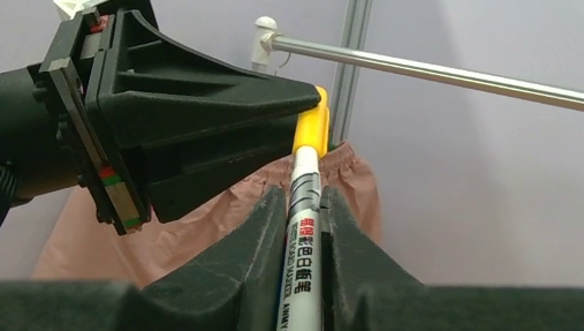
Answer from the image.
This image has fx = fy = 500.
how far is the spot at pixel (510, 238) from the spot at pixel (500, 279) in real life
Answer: 6.5 centimetres
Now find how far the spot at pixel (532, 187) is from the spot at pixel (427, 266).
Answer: 21.9 centimetres
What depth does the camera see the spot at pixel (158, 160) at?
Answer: 20.1 centimetres
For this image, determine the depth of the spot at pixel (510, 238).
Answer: 71.2 centimetres
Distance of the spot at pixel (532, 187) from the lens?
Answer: 68.8 centimetres
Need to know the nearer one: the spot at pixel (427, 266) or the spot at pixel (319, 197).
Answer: The spot at pixel (319, 197)
